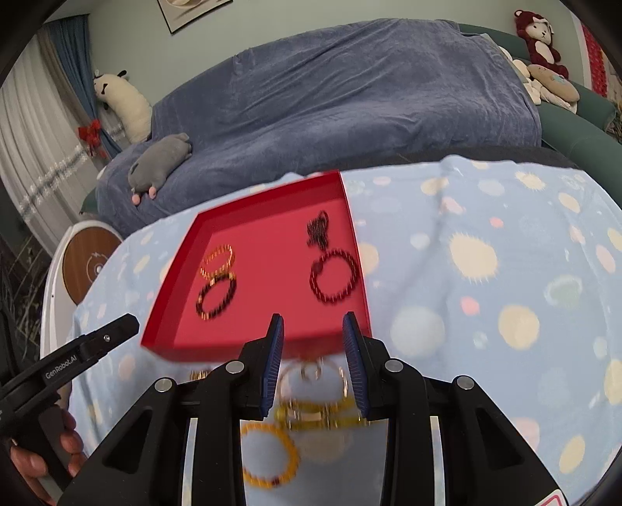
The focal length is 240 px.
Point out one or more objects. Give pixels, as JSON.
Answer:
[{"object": "yellow bracelet", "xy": [268, 455]}]

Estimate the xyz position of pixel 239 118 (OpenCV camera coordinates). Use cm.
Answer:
(-39.4, -77.2, 109.4)

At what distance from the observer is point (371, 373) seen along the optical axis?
77 mm

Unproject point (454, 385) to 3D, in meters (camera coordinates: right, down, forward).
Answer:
(0.049, 0.042, 0.064)

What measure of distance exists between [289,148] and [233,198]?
17.25 inches

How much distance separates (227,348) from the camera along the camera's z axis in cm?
18.4

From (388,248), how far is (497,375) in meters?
0.180

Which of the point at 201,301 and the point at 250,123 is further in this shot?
the point at 250,123

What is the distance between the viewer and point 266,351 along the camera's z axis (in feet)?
0.295

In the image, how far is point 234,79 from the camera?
1.052 meters

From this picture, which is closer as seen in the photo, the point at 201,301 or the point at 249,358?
the point at 249,358

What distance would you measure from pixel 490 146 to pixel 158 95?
1.966 metres

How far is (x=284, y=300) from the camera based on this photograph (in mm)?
257

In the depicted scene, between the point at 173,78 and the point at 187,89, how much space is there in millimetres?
230

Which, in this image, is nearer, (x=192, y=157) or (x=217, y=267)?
(x=217, y=267)

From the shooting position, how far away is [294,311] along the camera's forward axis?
24.4 cm

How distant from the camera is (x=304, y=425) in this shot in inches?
6.38

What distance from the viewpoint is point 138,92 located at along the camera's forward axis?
43.81 inches
